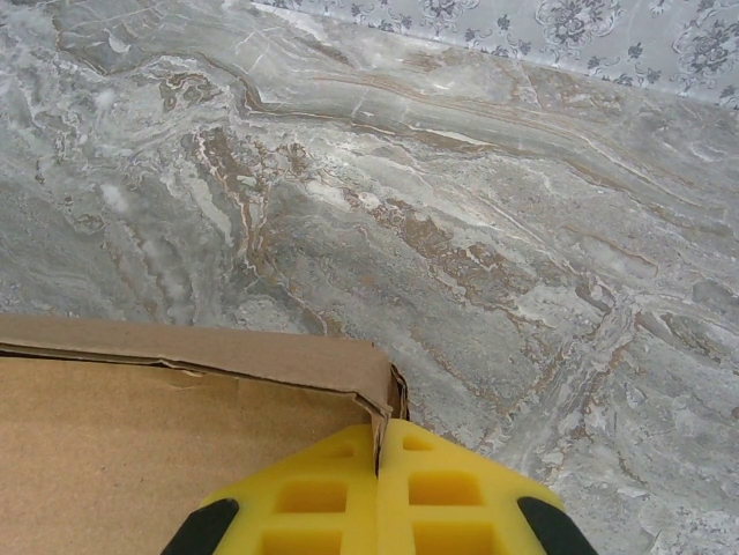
Let me know the depth of the spot at pixel x=673, y=27.
=> about 14.3 in
Let me know the depth of the spot at pixel x=604, y=450.
=> about 9.9 in
Let me know the depth of the spot at pixel x=446, y=72.
=> about 15.6 in
Let me know the depth of the spot at pixel x=261, y=69.
=> about 15.6 in
Let me know the depth of the spot at pixel x=73, y=272.
=> about 11.9 in
Let me know the depth of the spot at pixel x=494, y=279.
=> about 11.8 in
